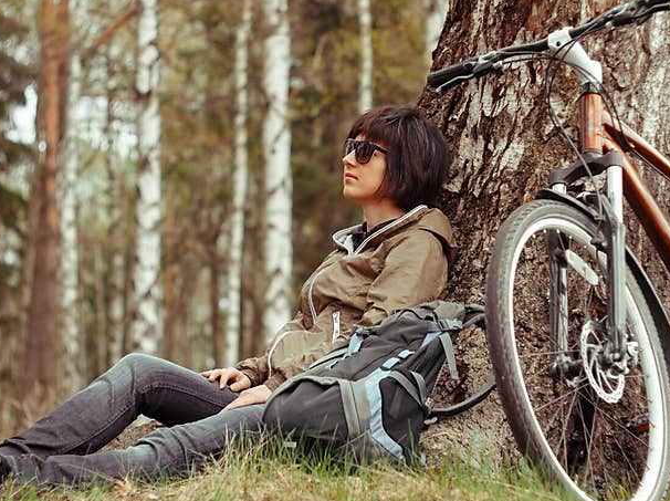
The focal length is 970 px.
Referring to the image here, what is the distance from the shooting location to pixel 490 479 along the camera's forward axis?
3.08m

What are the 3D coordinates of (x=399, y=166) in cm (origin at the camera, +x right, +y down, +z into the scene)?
(26, -33, 382)

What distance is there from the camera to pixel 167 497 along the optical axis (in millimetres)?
3043

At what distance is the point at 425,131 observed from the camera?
3.88 m

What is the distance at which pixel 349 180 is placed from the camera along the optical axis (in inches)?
151

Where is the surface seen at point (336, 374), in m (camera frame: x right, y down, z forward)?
(0.01, 0.41, 3.17)

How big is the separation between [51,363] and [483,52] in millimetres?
10442

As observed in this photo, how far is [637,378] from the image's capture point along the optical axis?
3350 mm

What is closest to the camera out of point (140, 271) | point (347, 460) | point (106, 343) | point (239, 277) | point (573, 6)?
point (347, 460)

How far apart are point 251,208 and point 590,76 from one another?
18018 mm

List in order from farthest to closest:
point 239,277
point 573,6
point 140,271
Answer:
1. point 239,277
2. point 140,271
3. point 573,6

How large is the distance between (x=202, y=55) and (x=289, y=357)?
15.7m

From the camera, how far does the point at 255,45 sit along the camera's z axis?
17.1 meters

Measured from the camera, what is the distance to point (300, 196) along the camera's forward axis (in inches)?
695

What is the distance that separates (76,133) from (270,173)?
507cm

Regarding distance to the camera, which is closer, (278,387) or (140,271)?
(278,387)

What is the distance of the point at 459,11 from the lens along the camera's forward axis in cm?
423

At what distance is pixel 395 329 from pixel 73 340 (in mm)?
12024

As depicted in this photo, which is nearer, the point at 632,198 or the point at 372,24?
the point at 632,198

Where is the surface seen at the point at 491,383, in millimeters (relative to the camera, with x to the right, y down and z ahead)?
(550, 467, 3375)

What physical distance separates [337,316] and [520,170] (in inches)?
37.9

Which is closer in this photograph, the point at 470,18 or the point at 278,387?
the point at 278,387

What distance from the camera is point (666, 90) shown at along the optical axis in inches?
153
